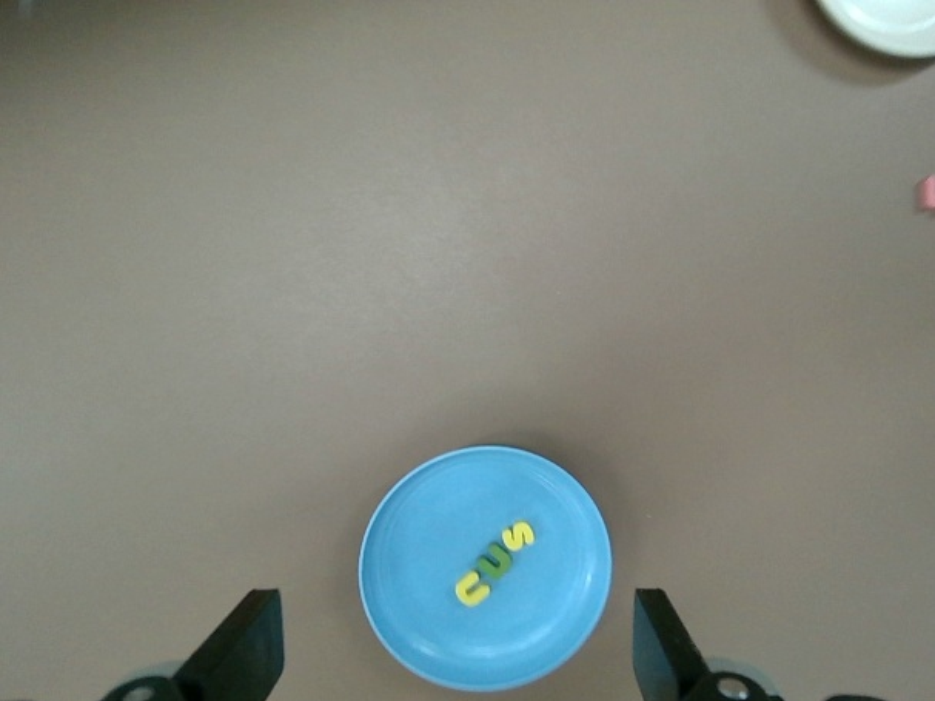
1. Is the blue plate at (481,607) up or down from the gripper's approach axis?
down
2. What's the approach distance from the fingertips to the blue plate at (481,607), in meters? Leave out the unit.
0.309
